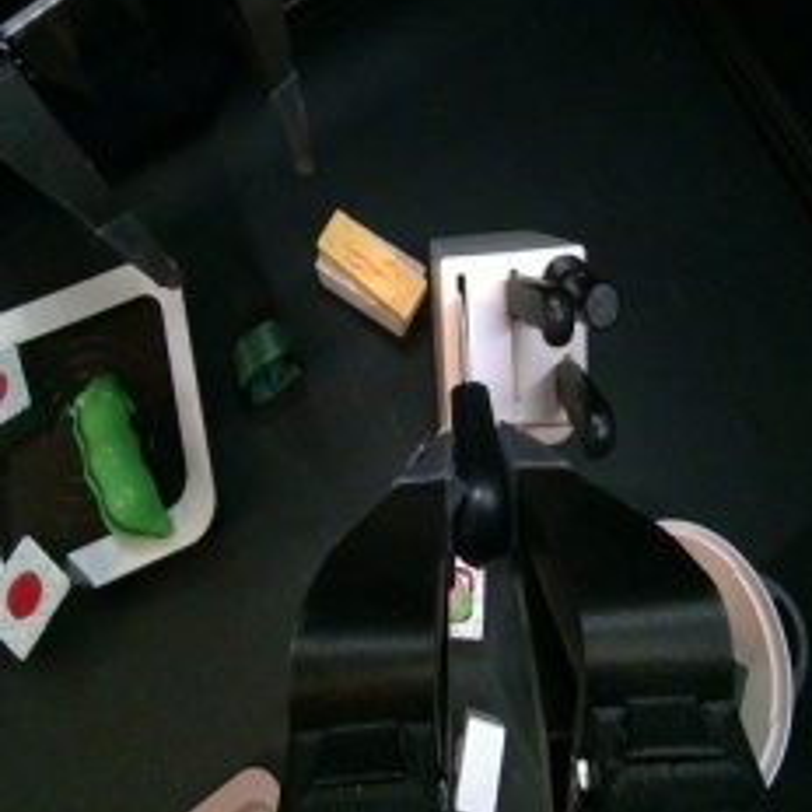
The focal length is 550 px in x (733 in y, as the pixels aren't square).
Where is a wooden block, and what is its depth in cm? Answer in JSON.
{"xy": [376, 271], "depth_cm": 36.9}
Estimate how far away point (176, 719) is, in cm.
32.8
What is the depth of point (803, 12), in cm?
40.2
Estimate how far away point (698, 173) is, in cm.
43.5
